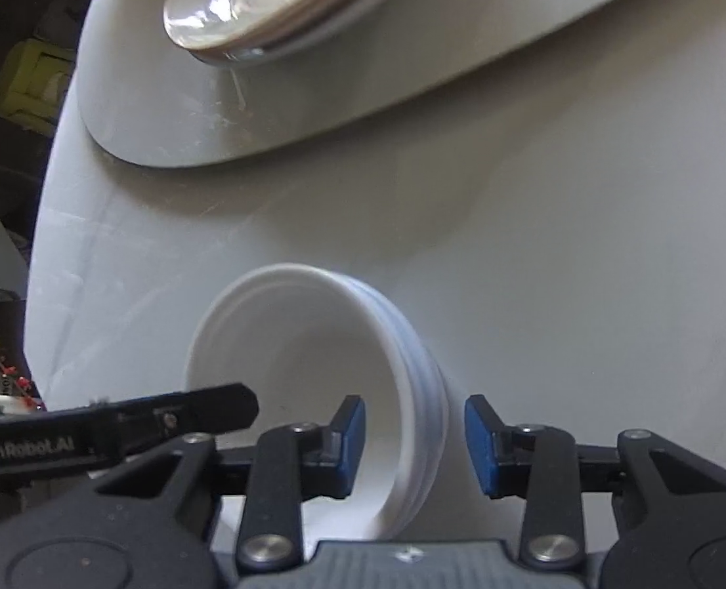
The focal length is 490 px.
Quick one: depth of the spot at <486, 549>? In meters, please.
The camera is 0.055 m from the spot at <486, 549>.
Depth estimate for the spot at <616, 335>, please. In meters, please.
Looks like 0.178 m.
Given 0.2 m, is the spot at <207, 467> nearer the camera than that? Write 1 for yes and 0 for no.
1
Depth of the spot at <46, 191> from the viewer? In meters, please.
It's roughly 0.488 m from the lens.
The spot at <723, 216> is how far from the camera? In meters, please.
I'd estimate 0.159 m.
